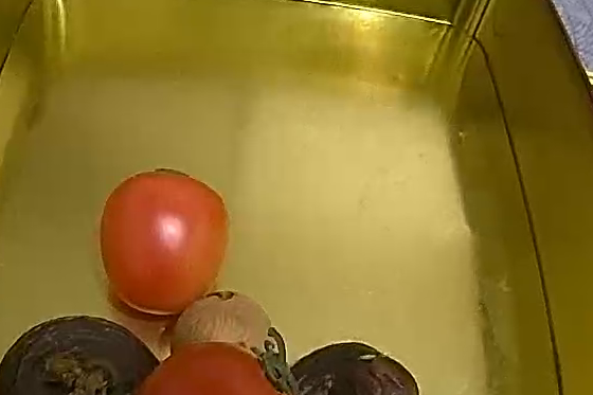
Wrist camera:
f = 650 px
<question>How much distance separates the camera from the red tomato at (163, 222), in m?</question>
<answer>Depth: 0.147 m.</answer>
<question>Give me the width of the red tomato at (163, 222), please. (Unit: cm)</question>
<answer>About 2.9 cm across.</answer>
